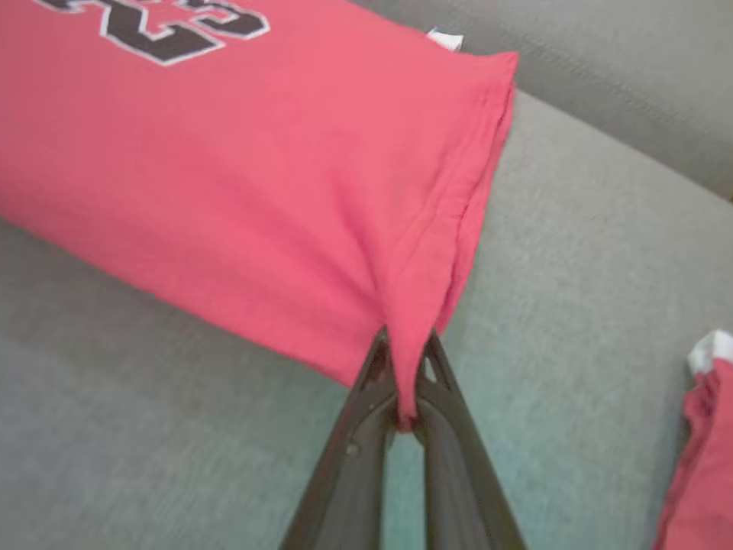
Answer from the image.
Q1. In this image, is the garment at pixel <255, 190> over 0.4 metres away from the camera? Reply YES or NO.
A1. NO

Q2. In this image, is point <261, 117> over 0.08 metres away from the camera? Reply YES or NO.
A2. YES

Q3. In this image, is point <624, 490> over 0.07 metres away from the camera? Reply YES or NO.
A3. YES

